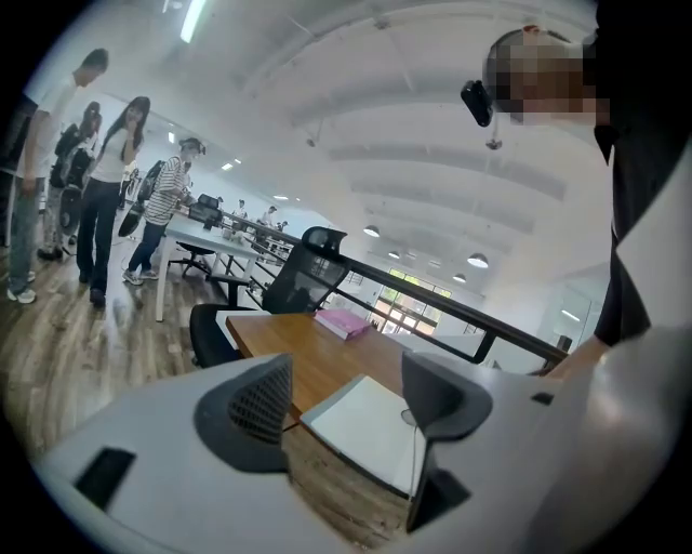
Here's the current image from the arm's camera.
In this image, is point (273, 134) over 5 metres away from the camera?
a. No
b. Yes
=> a
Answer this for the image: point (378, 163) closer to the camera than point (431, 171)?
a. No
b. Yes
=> a
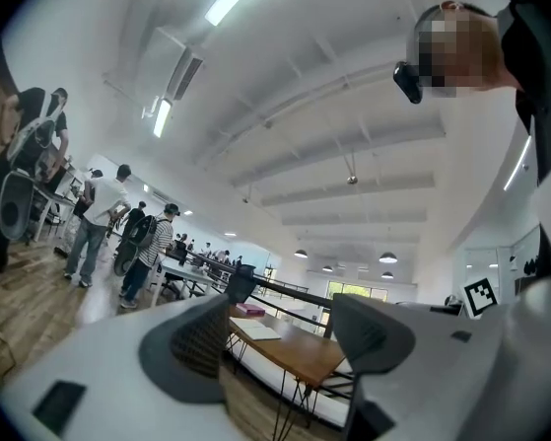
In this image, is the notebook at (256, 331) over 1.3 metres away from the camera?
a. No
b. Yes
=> a
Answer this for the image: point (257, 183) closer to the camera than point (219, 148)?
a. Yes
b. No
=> b
